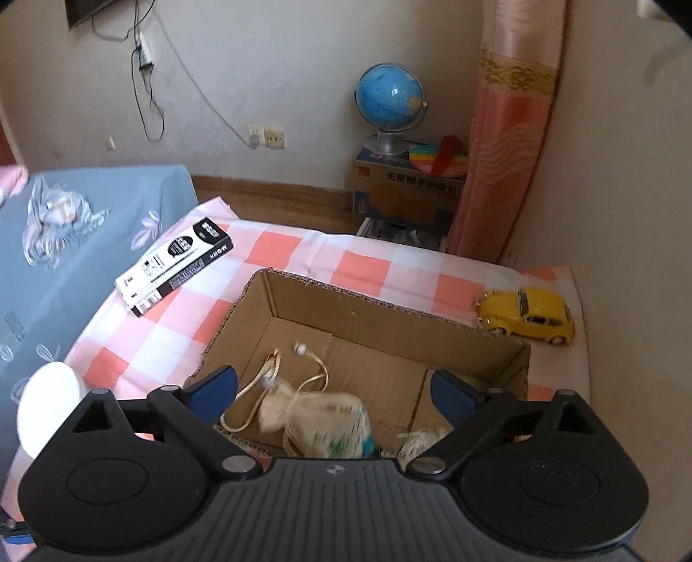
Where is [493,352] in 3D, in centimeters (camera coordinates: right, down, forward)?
(12.3, 4.4, 22.9)

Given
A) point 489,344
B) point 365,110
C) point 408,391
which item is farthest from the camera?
point 365,110

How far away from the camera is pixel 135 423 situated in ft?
0.25

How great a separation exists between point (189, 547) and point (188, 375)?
0.28m

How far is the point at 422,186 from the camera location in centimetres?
85.9

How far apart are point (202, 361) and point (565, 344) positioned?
347 mm

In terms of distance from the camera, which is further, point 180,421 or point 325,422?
point 325,422

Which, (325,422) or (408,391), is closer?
(325,422)

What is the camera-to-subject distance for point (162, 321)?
0.33 metres

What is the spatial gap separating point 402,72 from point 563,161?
522 millimetres

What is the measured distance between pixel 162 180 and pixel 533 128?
859 millimetres

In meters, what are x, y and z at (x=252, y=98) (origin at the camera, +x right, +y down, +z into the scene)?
(-0.324, -0.764, 1.043)

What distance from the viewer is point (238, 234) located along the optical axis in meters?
0.40

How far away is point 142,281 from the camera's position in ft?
1.11

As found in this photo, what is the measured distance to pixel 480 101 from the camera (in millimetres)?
557

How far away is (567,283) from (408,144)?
0.77 meters

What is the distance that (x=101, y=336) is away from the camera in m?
0.32

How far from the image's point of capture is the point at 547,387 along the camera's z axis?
25.2 centimetres

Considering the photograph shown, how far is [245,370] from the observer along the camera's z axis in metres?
0.28

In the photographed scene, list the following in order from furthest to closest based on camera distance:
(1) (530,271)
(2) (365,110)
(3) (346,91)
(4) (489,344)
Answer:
(3) (346,91) → (2) (365,110) → (1) (530,271) → (4) (489,344)

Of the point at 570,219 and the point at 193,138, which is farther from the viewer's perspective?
the point at 193,138

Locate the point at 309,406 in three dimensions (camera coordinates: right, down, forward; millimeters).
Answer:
(-20, 81, 228)

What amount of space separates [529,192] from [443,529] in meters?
0.75
